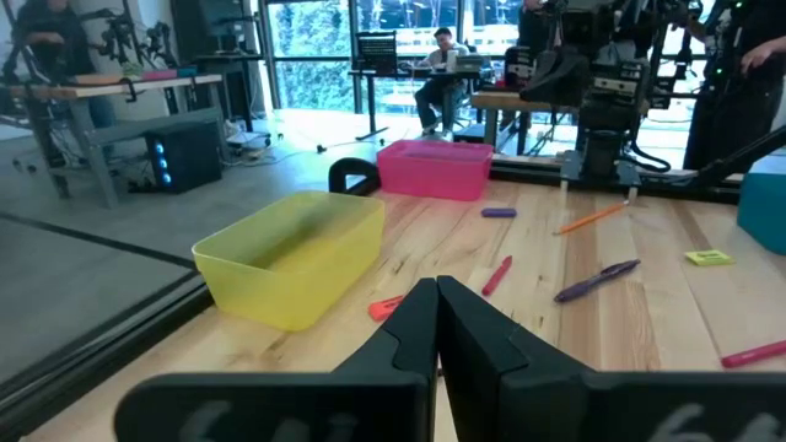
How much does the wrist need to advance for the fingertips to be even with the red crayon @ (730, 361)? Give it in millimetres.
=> approximately 160 millimetres
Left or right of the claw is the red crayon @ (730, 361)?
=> right
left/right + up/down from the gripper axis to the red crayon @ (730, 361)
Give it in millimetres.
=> right 252 millimetres, then down 152 millimetres
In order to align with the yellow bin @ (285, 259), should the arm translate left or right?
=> left
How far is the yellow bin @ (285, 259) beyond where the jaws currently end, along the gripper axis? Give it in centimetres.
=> approximately 33.5 centimetres
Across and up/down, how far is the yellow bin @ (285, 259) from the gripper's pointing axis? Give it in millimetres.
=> left 145 millimetres, then down 146 millimetres
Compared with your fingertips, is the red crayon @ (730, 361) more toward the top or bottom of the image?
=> bottom
